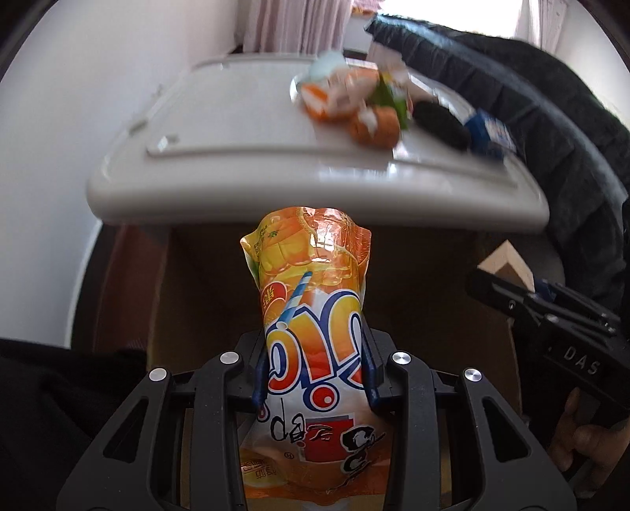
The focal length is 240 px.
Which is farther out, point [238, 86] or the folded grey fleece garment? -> I can't find the folded grey fleece garment in this picture.
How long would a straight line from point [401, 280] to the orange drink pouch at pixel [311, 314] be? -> About 36.1 cm apart.
